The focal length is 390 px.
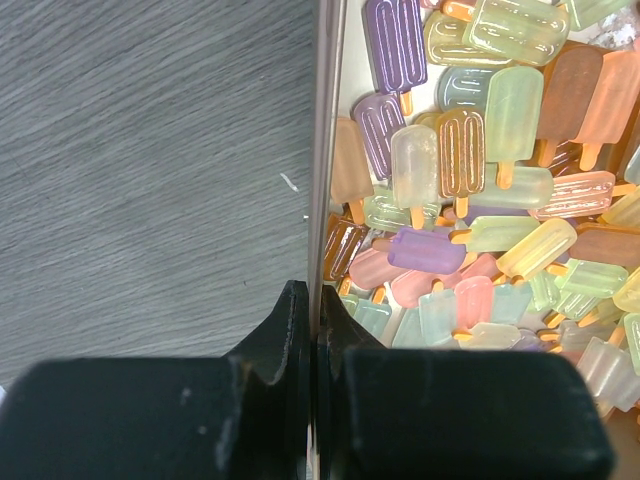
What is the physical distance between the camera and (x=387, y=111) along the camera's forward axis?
0.141m

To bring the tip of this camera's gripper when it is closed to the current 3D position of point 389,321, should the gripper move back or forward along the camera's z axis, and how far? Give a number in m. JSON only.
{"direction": "forward", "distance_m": 0.030}

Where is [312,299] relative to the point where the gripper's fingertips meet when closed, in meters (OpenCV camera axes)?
(0.001, -0.001, -0.033)

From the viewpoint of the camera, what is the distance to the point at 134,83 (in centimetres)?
16.8

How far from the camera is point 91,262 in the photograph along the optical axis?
21.0 centimetres

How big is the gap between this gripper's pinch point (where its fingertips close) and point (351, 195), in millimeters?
40

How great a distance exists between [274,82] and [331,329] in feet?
0.366

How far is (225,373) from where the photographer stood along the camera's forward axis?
0.032 metres

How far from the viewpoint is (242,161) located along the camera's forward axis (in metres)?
0.177

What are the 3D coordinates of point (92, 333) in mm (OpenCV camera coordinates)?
(-136, 55, 232)

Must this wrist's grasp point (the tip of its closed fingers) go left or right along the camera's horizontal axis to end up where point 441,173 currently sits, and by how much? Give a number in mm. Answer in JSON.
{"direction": "right", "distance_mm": 49}

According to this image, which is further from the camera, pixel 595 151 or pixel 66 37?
pixel 66 37

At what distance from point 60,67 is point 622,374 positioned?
0.289m

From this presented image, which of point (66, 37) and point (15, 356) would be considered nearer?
point (66, 37)

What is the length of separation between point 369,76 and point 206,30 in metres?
0.070

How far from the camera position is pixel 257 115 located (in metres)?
0.167

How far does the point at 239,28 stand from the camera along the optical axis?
15.4 cm

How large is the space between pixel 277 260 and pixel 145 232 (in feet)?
0.226

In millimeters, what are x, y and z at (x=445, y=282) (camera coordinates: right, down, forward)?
(53, 17, 168)

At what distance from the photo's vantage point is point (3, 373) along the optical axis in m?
0.256

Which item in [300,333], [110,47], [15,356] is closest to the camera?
[300,333]

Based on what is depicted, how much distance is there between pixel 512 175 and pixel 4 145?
22.9 centimetres

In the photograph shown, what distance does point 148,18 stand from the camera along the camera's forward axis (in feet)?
0.512

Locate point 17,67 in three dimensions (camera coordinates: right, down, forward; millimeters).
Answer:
(-133, -77, 171)

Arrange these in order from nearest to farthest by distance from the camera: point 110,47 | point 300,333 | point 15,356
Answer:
point 300,333 → point 110,47 → point 15,356

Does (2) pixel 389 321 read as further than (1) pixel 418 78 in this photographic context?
Yes

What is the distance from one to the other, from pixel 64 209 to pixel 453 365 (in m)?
0.220
